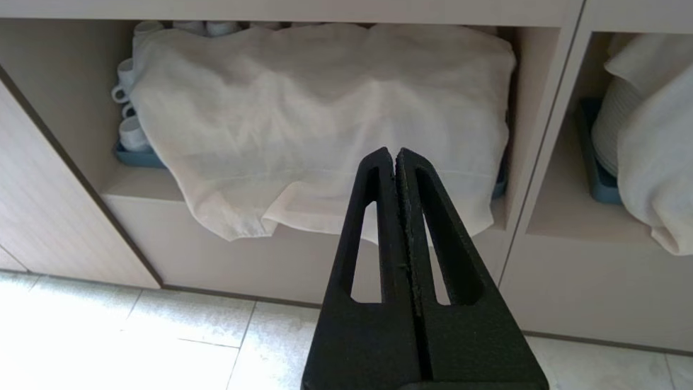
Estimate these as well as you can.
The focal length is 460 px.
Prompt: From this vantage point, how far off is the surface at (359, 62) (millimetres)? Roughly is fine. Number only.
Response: 798

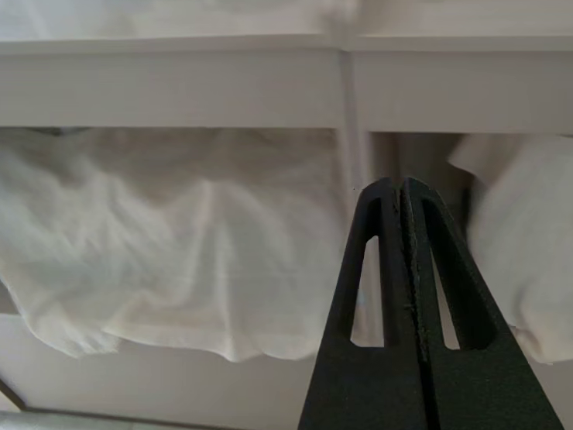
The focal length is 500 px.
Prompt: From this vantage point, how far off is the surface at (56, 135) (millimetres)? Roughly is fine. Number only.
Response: 987

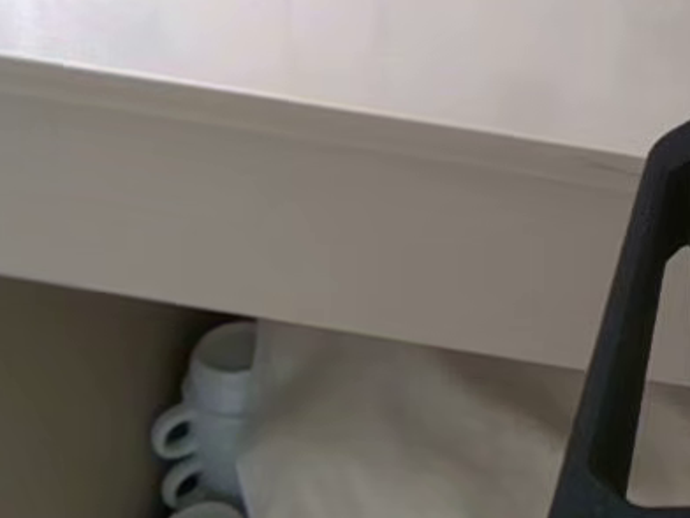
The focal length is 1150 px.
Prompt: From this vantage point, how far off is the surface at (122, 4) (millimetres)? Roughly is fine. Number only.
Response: 464

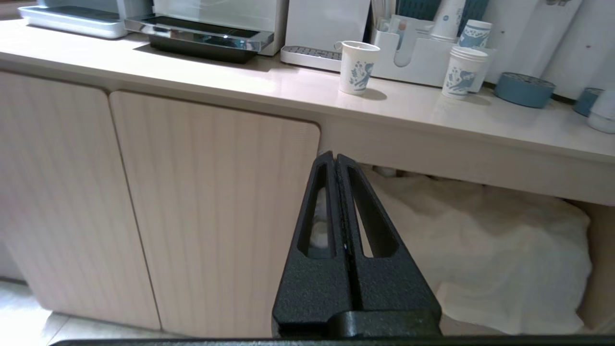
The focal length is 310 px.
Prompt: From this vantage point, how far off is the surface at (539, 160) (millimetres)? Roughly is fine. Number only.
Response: 575

